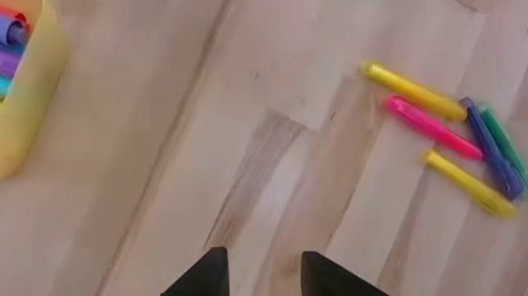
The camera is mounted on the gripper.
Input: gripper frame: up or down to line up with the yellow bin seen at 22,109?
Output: up
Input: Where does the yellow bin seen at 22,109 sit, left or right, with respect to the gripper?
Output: left
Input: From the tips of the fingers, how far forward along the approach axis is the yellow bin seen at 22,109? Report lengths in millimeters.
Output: 147
